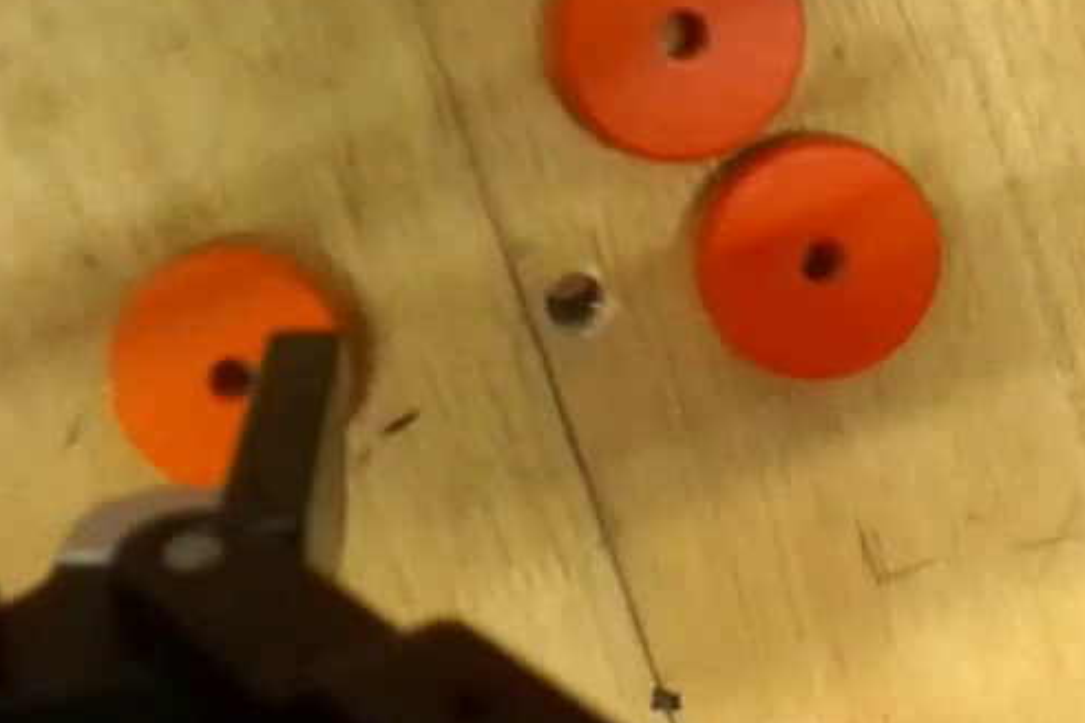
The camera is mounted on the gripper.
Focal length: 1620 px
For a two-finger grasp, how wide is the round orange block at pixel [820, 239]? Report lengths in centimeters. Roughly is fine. Close to 4 centimeters.
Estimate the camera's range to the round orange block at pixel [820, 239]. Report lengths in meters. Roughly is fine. Maybe 0.24 meters.
